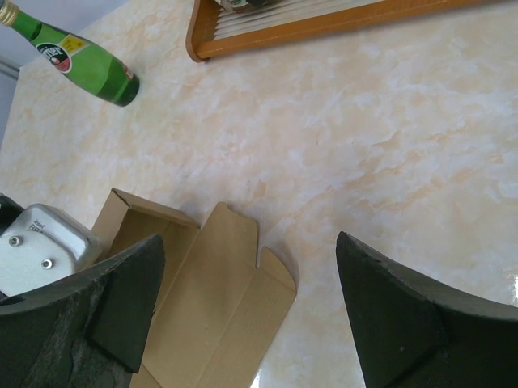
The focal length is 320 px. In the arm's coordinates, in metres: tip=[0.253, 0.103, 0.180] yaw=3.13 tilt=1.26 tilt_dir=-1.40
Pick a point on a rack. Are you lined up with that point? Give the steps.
Rack: at (218, 31)
Spot straight below the gripper: (345, 272)
Gap right in the picture ≈ -0.143 m
Gap up in the picture ≈ 0.340 m
Picture right, in the arm's axes = (cos(yaw), sin(yaw)) = (cos(3.13), sin(3.13)) = (-1.000, 0.012)
Picture up, in the arm's axes = (-sin(yaw), cos(yaw)) = (-0.012, -1.000)
Move = gap right × picture right + gap up × picture up = -0.143 × (-1.000, 0.012) + 0.340 × (-0.012, -1.000) = (0.139, -0.342) m
New position = tip + move = (0.253, 0.103) + (0.139, -0.342) = (0.392, -0.239) m
Distance to move = √(0.139² + (-0.342)²) = 0.369 m
Lined up (within 0.02 m)? 0.369 ≥ 0.02, so no
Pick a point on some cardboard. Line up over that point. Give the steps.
Cardboard: at (223, 306)
Spot straight below the gripper: (345, 272)
Gap right in the picture ≈ -0.133 m
Gap up in the picture ≈ -0.029 m
Picture right, in the arm's axes = (cos(yaw), sin(yaw)) = (cos(3.13), sin(3.13)) = (-1.000, 0.012)
Picture up, in the arm's axes = (-sin(yaw), cos(yaw)) = (-0.012, -1.000)
Move = gap right × picture right + gap up × picture up = -0.133 × (-1.000, 0.012) + (-0.029) × (-0.012, -1.000) = (0.133, 0.027) m
New position = tip + move = (0.253, 0.103) + (0.133, 0.027) = (0.386, 0.130) m
Distance to move = √(0.133² + 0.027²) = 0.136 m
Lined up before moving (within 0.02 m)? 0.136 ≥ 0.02, so no
